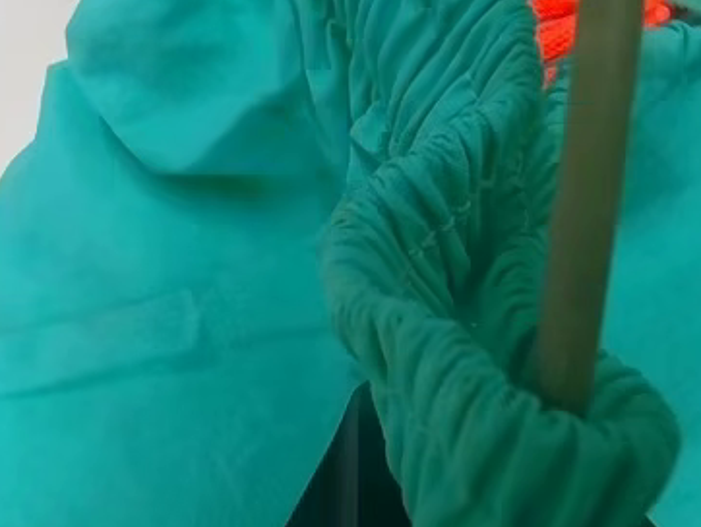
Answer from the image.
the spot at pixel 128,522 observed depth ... 13.3 centimeters
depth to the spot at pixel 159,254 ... 14.8 centimeters
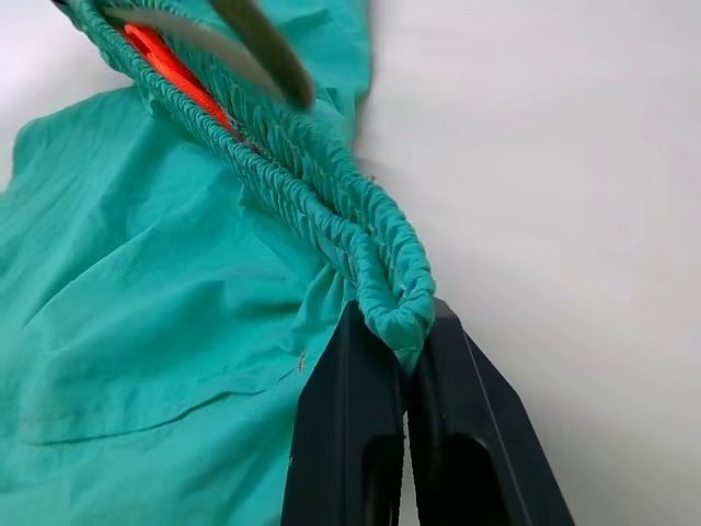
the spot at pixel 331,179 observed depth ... 9.8 centimeters
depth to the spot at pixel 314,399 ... 6.2 centimeters
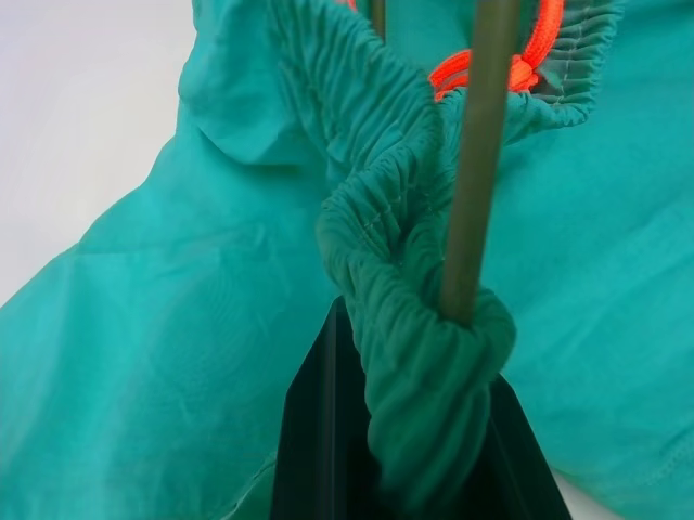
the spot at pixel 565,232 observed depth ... 13.6 centimeters
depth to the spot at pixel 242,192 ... 12.8 centimeters
